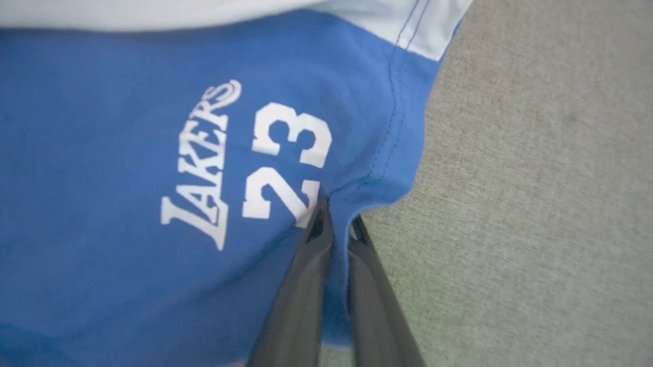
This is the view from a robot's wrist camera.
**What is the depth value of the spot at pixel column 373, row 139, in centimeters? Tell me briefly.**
9.0 centimetres or so.

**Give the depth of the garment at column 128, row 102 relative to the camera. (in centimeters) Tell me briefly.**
Its depth is about 8.6 centimetres.

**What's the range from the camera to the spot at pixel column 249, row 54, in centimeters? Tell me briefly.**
It's 9.2 centimetres away.

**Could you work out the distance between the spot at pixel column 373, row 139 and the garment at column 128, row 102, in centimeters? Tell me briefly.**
Just about 8.7 centimetres.

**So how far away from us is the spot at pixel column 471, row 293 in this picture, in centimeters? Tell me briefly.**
I'd estimate 10.3 centimetres.

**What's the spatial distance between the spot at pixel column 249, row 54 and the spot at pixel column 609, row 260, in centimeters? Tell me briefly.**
Around 18.0 centimetres, point to point.

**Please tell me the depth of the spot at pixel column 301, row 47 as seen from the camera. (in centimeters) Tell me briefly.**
Roughly 9.4 centimetres from the viewpoint.

